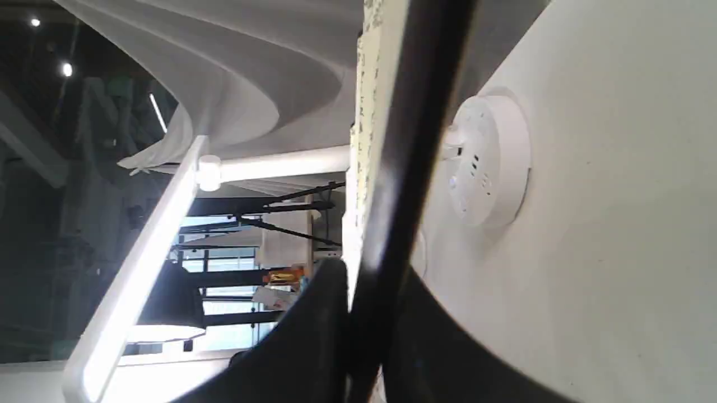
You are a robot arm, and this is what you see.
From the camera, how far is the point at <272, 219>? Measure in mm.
2681 mm
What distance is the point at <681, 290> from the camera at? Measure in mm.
319 mm
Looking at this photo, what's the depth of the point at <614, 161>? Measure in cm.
38.0 cm
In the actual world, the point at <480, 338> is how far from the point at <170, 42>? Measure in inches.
60.9 in
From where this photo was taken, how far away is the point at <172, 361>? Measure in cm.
387.6 cm
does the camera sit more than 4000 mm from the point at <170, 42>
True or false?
false
